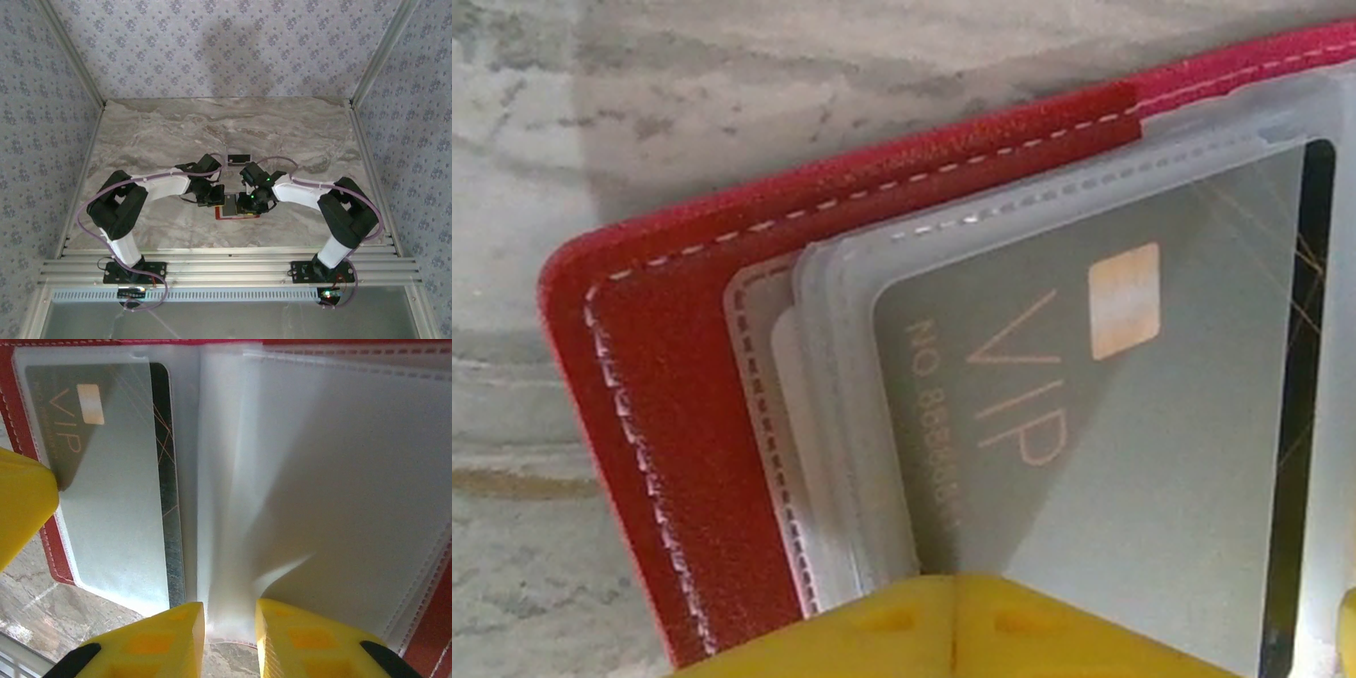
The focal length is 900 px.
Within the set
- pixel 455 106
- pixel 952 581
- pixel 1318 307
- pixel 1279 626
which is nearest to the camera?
pixel 455 106

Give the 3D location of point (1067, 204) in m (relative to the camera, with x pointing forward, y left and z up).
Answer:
(0.085, -0.016, 0.013)

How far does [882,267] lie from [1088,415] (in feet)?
0.10

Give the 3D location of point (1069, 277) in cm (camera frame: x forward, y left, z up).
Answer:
(8.8, -1.6, 0.6)

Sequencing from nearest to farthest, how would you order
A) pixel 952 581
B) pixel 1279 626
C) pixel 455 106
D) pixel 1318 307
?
pixel 455 106 → pixel 952 581 → pixel 1318 307 → pixel 1279 626

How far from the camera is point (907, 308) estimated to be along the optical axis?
0.08 m

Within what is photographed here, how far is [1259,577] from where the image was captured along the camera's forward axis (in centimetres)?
12.8

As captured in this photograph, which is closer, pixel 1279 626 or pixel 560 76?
pixel 560 76

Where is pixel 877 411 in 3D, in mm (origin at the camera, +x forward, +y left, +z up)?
(85, 2, -7)

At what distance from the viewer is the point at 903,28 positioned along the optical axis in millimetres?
79

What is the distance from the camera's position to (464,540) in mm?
82

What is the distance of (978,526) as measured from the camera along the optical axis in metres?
0.10

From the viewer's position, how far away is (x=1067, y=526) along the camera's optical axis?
0.10 m

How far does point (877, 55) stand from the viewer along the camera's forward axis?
7.9 cm

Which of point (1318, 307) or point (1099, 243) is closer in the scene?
point (1099, 243)

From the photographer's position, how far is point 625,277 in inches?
2.94

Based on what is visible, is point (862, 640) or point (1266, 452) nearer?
point (862, 640)

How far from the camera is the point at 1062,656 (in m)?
0.07

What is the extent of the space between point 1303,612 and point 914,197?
0.332 ft

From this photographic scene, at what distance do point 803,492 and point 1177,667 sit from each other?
3.7 centimetres

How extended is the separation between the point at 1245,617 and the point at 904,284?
0.08 metres

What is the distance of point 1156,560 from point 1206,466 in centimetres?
1.4
